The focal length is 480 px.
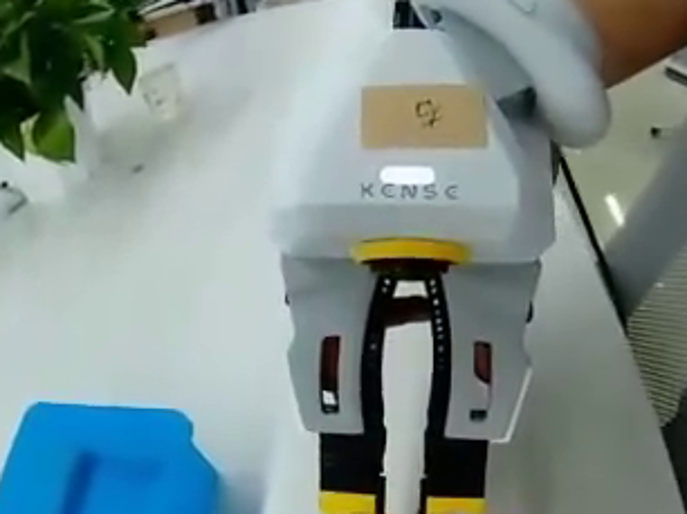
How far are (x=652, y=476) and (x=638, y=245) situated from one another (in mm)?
161

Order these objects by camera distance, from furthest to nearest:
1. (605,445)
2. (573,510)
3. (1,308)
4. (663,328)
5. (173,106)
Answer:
(173,106) > (1,308) > (663,328) > (605,445) > (573,510)

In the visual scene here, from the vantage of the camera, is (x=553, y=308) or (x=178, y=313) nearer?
(x=553, y=308)

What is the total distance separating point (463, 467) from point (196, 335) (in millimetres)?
232

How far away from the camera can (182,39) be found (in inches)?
52.84

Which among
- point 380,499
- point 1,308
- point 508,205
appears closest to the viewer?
point 508,205

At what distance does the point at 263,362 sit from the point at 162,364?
0.257 ft

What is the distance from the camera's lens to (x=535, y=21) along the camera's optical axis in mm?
88

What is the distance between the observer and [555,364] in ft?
0.83

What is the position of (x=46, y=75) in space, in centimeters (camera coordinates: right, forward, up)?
(-32.8, 41.5, 20.2)

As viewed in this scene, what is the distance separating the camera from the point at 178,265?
395 millimetres

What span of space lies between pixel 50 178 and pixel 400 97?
0.64 m

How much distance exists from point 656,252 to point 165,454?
0.33m

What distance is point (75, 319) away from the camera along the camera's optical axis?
1.205ft

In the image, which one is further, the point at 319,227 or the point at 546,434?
the point at 546,434

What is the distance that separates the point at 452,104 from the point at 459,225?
25 millimetres

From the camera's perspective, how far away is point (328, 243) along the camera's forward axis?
0.10 metres

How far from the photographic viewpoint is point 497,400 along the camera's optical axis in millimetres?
147

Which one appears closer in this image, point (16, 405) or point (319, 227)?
point (319, 227)

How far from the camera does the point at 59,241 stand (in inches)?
19.01

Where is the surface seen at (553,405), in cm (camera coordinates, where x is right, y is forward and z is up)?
(11.4, 23.3, -8.1)

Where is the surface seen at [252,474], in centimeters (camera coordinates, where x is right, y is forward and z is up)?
(-5.2, 23.6, -11.6)

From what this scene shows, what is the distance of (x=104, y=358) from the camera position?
325mm
